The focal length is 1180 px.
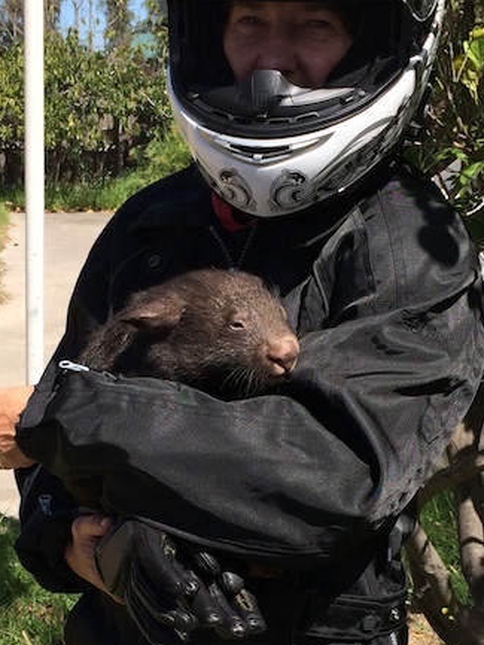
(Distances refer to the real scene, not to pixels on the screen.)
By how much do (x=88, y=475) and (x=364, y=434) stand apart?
0.41 m

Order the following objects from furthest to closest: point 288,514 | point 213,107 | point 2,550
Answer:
point 2,550 → point 213,107 → point 288,514

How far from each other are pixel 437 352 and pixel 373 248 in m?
0.20

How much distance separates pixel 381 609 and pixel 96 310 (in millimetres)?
775

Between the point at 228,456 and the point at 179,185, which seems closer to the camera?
the point at 228,456

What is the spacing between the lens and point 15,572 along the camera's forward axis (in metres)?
5.01

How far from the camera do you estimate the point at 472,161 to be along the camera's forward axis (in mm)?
2419

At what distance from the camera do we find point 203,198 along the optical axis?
6.78 ft

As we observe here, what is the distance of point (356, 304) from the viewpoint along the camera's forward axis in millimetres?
1744

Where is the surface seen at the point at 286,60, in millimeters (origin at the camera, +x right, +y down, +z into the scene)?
(68, -402, 1907)

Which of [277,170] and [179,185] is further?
[179,185]

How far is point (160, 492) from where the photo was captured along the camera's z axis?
63.5 inches

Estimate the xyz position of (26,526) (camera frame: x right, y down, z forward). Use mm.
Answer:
(-379, 356, 2025)

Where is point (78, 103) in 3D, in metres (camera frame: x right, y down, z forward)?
(-2.55, -3.35, 18.84)

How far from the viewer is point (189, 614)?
1.58 metres

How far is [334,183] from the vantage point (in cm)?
184

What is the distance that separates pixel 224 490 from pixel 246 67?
72cm

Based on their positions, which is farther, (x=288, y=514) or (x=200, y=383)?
(x=200, y=383)

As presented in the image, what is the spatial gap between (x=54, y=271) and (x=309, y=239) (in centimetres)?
1184

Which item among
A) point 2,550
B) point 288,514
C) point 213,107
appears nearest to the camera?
point 288,514

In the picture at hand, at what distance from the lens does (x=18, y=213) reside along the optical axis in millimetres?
18957

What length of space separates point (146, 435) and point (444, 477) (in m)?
1.28

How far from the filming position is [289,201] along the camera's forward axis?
184cm
